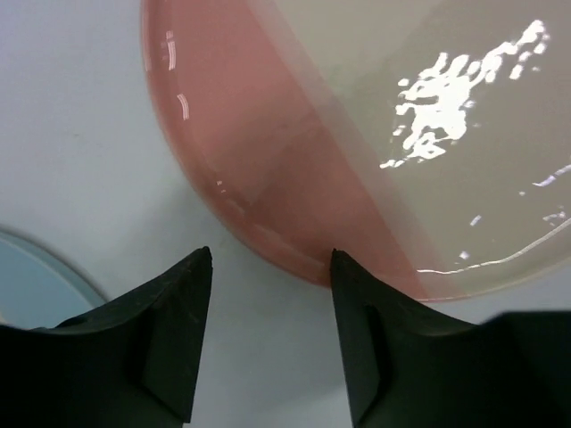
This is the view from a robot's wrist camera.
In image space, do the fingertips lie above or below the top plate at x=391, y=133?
below

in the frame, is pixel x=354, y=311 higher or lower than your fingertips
lower

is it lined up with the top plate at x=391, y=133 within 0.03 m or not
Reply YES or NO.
NO

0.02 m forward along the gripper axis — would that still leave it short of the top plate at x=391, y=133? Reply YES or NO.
YES

